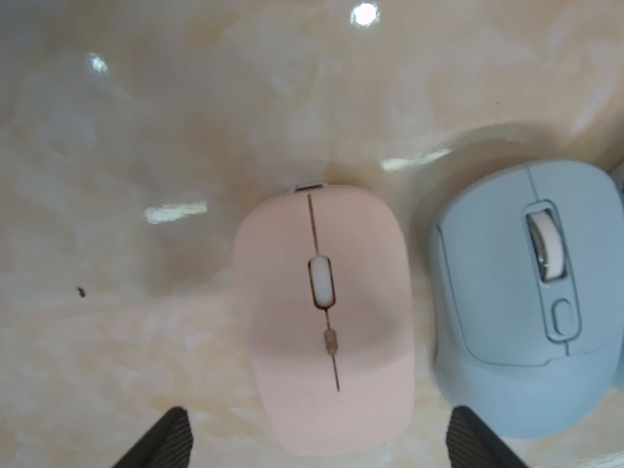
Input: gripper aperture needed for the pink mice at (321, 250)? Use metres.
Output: 0.055
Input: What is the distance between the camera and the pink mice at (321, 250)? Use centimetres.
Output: 10.2
